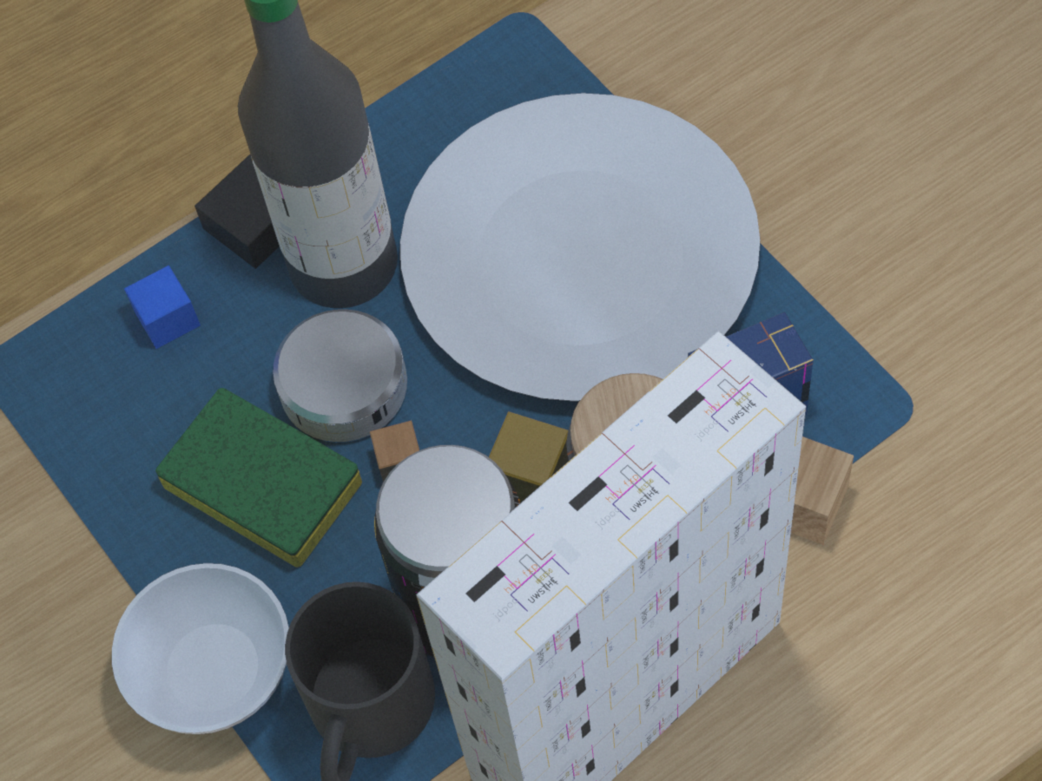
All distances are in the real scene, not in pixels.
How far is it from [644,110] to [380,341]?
256mm

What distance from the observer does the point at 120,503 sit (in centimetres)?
135.6

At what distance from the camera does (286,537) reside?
4.296ft

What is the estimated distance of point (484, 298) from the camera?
1.404 m

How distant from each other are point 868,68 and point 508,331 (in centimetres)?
33.1

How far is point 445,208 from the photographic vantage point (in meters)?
1.428

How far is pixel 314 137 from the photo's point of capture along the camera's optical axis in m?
1.244

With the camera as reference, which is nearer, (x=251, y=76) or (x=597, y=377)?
(x=251, y=76)

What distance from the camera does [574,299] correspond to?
1.400 m

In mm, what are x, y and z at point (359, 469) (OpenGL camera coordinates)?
(-106, -51, -1357)

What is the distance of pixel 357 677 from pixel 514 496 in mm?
177

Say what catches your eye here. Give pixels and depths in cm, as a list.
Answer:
- box (623, 578): 100.2 cm
- cube (393, 445): 133.2 cm

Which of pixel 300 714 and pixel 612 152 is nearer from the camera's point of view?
pixel 300 714

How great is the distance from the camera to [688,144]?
4.704 ft

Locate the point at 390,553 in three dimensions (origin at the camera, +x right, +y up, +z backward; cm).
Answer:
(-7.4, -9.2, -117.7)

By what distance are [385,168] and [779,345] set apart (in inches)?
13.16

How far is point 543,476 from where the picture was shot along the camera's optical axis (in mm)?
1299

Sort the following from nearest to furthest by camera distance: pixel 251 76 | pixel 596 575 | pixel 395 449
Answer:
pixel 596 575 → pixel 251 76 → pixel 395 449
